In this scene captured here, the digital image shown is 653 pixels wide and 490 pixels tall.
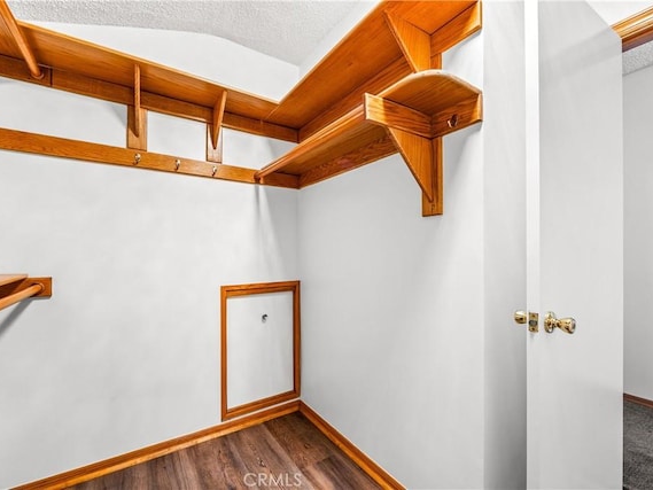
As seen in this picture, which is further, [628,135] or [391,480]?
[628,135]

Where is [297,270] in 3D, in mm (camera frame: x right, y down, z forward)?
(-242, 210, 2529)

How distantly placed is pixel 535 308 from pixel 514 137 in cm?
78

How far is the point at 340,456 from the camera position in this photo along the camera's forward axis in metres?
1.88

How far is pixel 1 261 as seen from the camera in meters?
1.53

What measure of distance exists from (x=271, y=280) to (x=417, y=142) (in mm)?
1522

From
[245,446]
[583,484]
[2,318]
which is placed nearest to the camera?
[583,484]

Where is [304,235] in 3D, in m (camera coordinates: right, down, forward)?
(-0.18, -0.07, 2.45)

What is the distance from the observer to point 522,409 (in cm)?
141

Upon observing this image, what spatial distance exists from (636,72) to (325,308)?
3.39m

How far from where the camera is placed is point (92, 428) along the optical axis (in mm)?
1725

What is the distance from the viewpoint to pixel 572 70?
1.15 metres

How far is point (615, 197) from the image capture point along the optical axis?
4.43 feet

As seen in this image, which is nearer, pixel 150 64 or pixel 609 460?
pixel 609 460

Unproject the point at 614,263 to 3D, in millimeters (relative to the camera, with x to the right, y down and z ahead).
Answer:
(1264, 80, 1343)

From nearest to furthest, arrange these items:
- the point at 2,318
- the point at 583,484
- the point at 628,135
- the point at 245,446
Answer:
the point at 583,484
the point at 2,318
the point at 245,446
the point at 628,135

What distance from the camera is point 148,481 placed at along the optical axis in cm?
168

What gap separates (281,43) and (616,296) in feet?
8.30

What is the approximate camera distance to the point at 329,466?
179cm

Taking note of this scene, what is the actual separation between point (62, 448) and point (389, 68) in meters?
2.73

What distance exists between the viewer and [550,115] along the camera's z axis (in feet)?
3.49

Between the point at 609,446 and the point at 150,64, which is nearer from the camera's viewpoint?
the point at 609,446

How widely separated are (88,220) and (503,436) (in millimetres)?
2365
